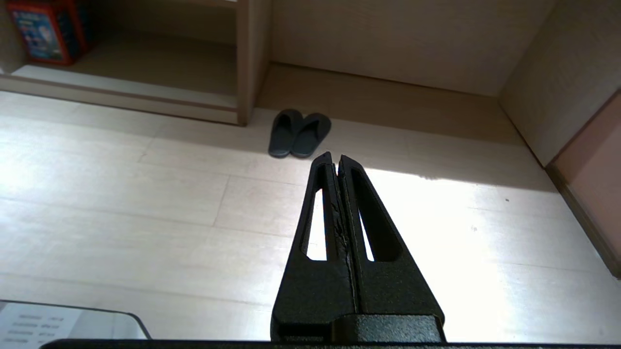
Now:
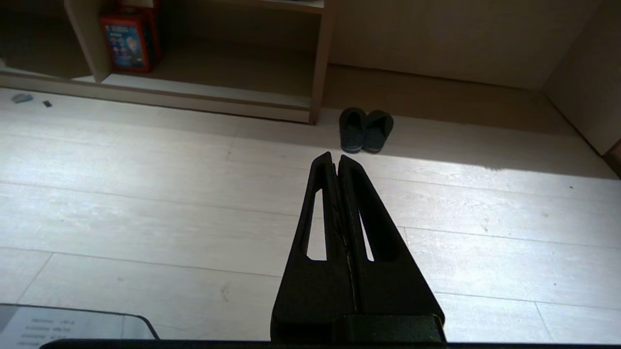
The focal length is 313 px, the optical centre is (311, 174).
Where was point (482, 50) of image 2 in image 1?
[434, 54]
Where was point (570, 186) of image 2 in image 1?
[506, 199]
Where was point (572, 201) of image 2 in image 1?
[506, 214]
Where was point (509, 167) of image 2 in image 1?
[446, 177]
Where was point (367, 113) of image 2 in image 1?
[303, 116]
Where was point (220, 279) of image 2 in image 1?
[96, 294]
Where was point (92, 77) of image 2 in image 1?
[0, 68]
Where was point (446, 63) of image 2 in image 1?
[397, 66]
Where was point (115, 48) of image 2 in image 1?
[28, 37]
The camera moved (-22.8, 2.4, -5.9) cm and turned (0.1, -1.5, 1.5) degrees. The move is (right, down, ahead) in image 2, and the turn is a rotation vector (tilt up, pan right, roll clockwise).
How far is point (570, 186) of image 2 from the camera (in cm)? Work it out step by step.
Match in image 1: (506, 199)
Lens distortion: small
Without the rotation = (506, 199) rotated by (-0.1, 1.5, -1.5) degrees = (518, 195)
Parallax in x = 518 - 570 = -52 px
Pixels from centre = 518 - 311 = 207 px
Depth = (focal length * move right - pixels from centre * move ahead) / parallax = (313 * (-22.8) - 207 * (-5.9)) / (-52) = (-7136.4 - (-1221.3)) / (-52) = -5915.1 / (-52) = 113.8 cm
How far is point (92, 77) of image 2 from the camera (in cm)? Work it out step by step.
Match in image 1: (0, 68)
Lens distortion: small
Without the rotation = (0, 68) rotated by (-0.1, 1.5, -1.5) degrees = (13, 79)
Parallax in x = 13 - 92 = -79 px
Pixels from centre = 13 - 311 = -298 px
Depth = (focal length * move right - pixels from centre * move ahead) / parallax = (313 * (-22.8) - (-298) * (-5.9)) / (-79) = (-7136.4 - 1758.2) / (-79) = -8894.6 / (-79) = 112.6 cm
